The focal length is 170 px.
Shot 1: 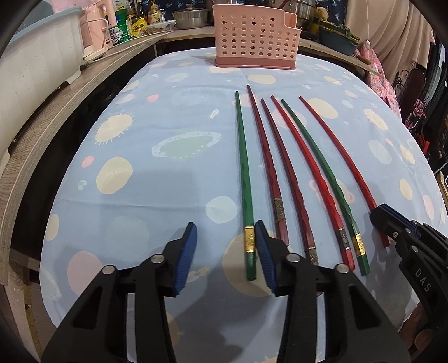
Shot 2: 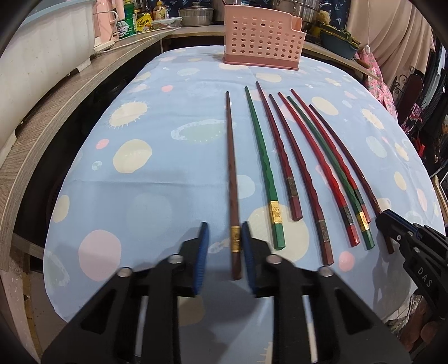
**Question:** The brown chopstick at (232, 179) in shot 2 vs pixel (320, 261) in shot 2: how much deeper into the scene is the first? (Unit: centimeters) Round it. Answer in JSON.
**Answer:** {"estimate_cm": 4}

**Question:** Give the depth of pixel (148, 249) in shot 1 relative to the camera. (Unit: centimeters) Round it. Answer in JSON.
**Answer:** {"estimate_cm": 12}

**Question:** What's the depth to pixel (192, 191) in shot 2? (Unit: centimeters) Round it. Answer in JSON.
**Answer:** {"estimate_cm": 15}

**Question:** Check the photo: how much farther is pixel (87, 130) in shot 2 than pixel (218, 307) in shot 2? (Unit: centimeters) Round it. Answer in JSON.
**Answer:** {"estimate_cm": 32}

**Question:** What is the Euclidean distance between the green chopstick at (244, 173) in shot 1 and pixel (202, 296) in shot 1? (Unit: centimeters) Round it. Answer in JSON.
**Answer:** {"estimate_cm": 11}

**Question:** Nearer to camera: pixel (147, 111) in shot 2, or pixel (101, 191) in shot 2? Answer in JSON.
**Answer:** {"estimate": "pixel (101, 191) in shot 2"}

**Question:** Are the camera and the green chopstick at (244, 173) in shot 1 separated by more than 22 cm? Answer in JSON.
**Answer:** {"estimate": false}

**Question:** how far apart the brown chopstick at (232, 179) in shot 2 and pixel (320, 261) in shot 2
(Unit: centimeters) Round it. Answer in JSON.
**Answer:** {"estimate_cm": 10}

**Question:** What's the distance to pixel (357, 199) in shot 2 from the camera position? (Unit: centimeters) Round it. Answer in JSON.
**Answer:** {"estimate_cm": 14}

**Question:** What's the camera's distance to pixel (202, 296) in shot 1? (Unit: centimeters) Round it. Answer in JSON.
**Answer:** {"estimate_cm": 10}

